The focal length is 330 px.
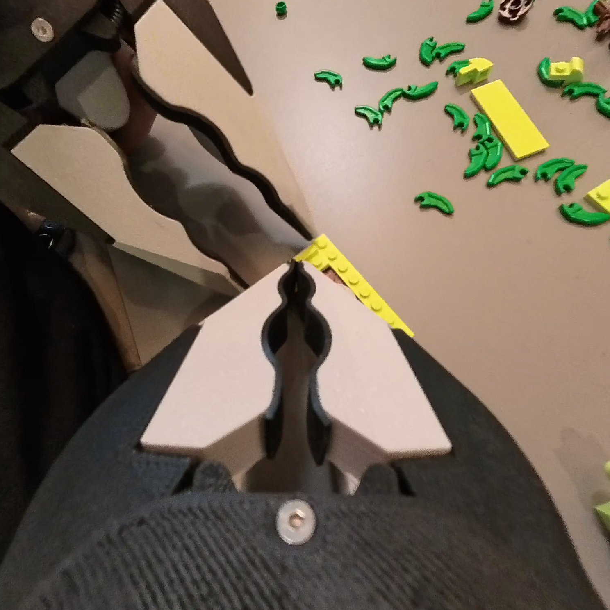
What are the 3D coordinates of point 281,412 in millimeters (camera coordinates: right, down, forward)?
(-6, 25, 78)

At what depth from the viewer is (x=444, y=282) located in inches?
6.09

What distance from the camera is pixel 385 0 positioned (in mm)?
205

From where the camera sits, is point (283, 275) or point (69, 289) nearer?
point (283, 275)

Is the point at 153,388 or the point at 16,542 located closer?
the point at 16,542

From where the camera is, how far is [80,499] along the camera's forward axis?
0.185ft

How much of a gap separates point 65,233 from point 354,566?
0.227 meters

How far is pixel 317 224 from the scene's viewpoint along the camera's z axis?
171mm

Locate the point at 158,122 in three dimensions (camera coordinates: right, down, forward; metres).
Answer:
(-0.094, -0.117, 0.204)

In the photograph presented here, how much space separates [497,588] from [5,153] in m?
0.161

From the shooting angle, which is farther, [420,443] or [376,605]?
[420,443]

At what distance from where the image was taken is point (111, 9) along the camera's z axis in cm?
10.7

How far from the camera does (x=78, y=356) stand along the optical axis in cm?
15.8

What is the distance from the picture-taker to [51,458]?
0.133 metres

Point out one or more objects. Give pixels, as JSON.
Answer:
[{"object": "lime assembly", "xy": [360, 294]}]

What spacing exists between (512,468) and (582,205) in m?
0.151

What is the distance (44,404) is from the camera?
139 millimetres
